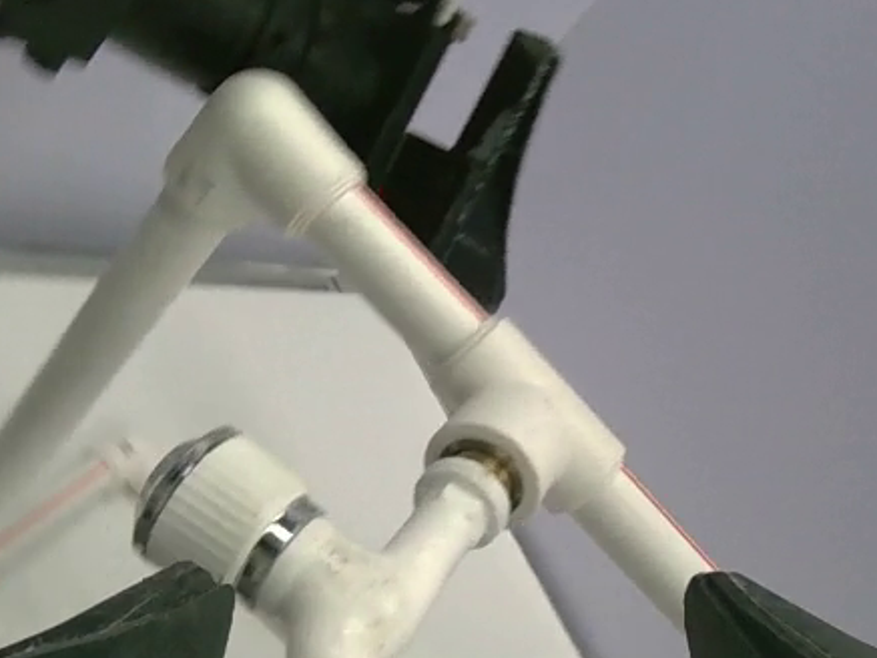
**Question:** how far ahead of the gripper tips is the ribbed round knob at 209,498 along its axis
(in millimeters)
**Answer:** 37 millimeters

